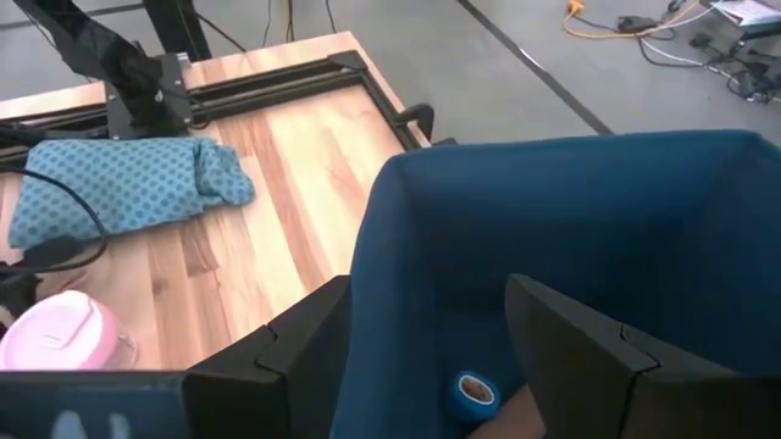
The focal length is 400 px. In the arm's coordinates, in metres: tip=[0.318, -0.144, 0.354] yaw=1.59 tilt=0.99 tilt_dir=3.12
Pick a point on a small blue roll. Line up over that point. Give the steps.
Small blue roll: pixel (474, 390)
Where the gripper would land: (388, 417)
Offset right in the image ≈ 0.091 m
Offset up in the image ≈ 0.047 m
Image right, in the arm's axes = (cos(yaw), sin(yaw)) = (cos(1.59), sin(1.59)) = (-0.019, 1.000)
Image up, in the arm's axes = (-sin(yaw), cos(yaw)) = (-1.000, -0.019)
Move = offset right × image right + offset up × image up = 0.091 × (-0.019, 1.000) + 0.047 × (-1.000, -0.019) = (-0.049, 0.090) m
Goal = tip + move = (0.318, -0.144) + (-0.049, 0.090) = (0.269, -0.054) m
Length of the move = √((-0.049)² + 0.090²) = 0.102 m
Lined up before moving (within 0.02 m)? 0.102 ≥ 0.02, so no
